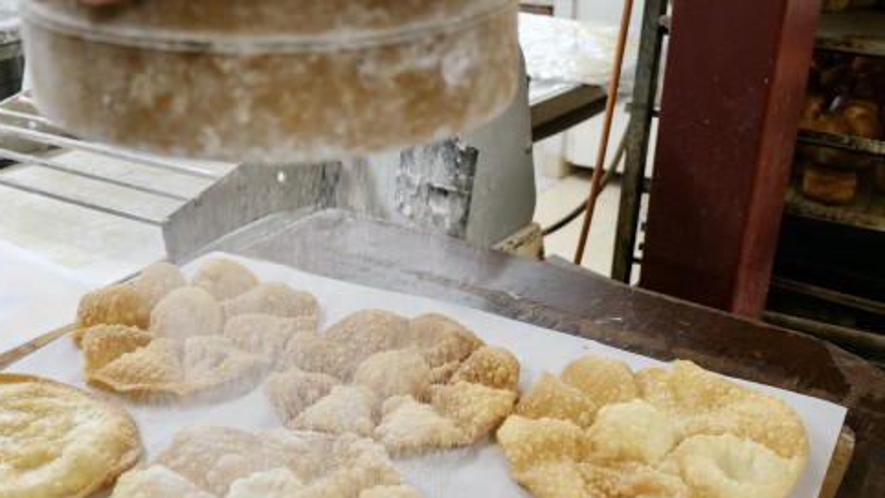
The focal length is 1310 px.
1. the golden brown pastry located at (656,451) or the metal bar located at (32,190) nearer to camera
The golden brown pastry.
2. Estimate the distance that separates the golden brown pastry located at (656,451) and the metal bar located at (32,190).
About 73 cm.
